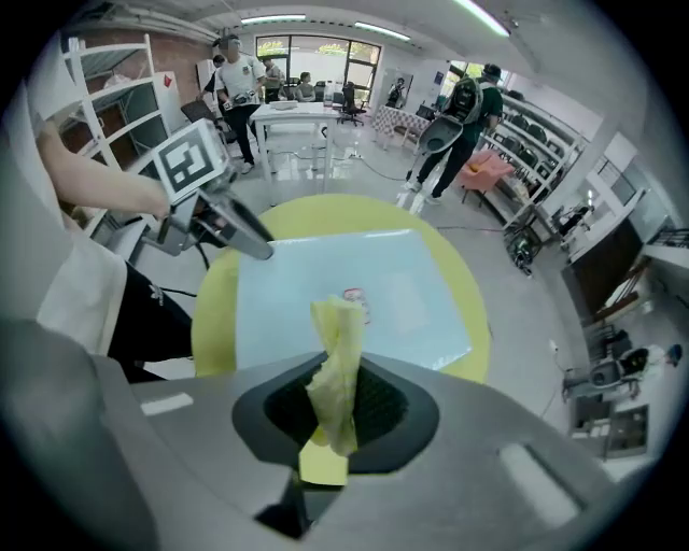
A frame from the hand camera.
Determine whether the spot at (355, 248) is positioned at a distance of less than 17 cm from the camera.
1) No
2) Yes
1
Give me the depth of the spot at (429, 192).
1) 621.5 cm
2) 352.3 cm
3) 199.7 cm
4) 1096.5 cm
3
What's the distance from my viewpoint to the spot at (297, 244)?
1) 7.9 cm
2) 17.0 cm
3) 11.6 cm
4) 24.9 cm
4
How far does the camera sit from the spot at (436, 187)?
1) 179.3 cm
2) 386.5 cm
1
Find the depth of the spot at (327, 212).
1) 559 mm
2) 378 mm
2
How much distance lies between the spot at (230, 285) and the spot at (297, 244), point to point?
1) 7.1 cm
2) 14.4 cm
2
